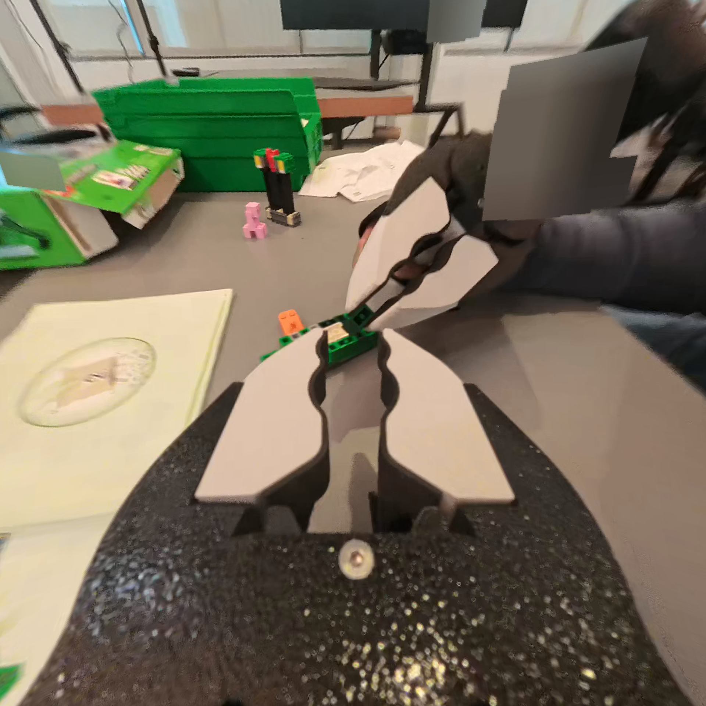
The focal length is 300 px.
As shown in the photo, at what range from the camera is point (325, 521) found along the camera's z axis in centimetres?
15.2

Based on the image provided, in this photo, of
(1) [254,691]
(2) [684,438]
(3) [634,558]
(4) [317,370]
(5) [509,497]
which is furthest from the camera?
(2) [684,438]

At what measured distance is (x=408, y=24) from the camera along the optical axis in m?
2.01

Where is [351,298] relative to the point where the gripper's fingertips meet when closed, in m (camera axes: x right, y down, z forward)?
(-0.001, -0.020, 0.015)

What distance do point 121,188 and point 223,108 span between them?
0.20 metres

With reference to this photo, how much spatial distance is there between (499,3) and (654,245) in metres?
2.97

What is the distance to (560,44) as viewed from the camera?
313.5cm

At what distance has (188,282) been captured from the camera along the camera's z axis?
1.007 feet

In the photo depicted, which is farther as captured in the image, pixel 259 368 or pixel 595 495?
pixel 595 495

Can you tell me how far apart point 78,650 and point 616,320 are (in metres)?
0.35

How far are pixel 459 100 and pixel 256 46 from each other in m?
2.21

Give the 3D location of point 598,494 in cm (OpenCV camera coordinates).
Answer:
(13.1, 7.6, 15.8)

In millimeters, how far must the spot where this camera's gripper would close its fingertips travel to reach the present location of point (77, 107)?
844

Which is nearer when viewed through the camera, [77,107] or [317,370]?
[317,370]

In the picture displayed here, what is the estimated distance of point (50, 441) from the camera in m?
0.18

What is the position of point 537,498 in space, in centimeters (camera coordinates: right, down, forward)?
(3.9, 3.1, 6.3)

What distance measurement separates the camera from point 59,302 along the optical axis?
11.21 inches

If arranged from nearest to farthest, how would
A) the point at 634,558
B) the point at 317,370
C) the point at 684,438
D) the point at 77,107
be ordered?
1. the point at 317,370
2. the point at 634,558
3. the point at 684,438
4. the point at 77,107

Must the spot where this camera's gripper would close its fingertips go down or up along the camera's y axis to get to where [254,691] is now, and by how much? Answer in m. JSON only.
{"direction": "down", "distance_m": 0.051}

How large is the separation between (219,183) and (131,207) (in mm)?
211

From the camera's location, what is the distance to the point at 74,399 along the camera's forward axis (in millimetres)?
205

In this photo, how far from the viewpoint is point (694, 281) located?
0.833 ft

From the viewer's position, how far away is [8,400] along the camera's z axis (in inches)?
8.11

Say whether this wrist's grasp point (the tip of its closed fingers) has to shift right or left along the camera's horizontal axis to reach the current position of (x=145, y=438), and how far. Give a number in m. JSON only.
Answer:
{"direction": "left", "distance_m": 0.129}

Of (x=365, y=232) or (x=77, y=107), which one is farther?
(x=77, y=107)

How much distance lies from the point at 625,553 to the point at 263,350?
243 millimetres

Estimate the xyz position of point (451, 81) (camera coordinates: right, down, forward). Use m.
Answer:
(1.070, -2.951, 3.223)
